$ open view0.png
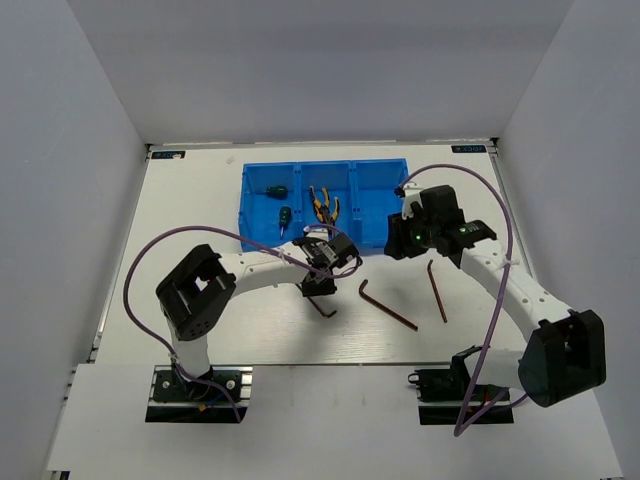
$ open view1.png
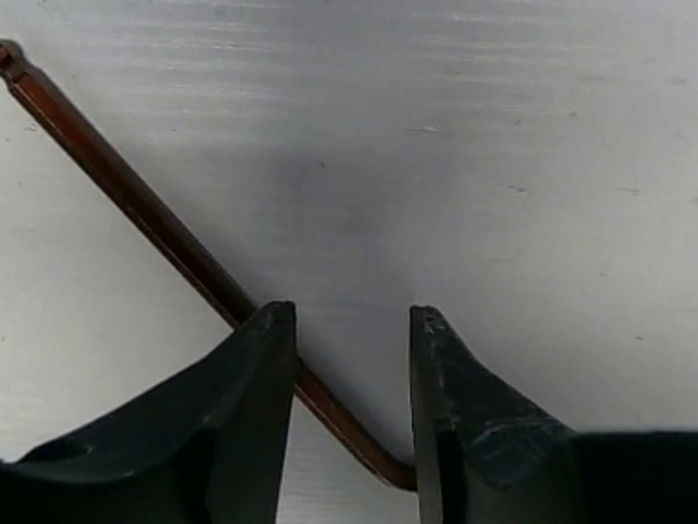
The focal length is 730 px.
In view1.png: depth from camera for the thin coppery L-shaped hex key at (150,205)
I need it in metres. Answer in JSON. {"answer_m": 0.152}
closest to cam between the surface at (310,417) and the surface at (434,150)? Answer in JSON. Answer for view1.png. {"answer": "surface at (434,150)"}
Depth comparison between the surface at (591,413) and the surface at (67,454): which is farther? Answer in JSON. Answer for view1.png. {"answer": "surface at (591,413)"}
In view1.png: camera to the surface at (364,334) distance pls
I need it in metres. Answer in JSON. {"answer_m": 0.170}
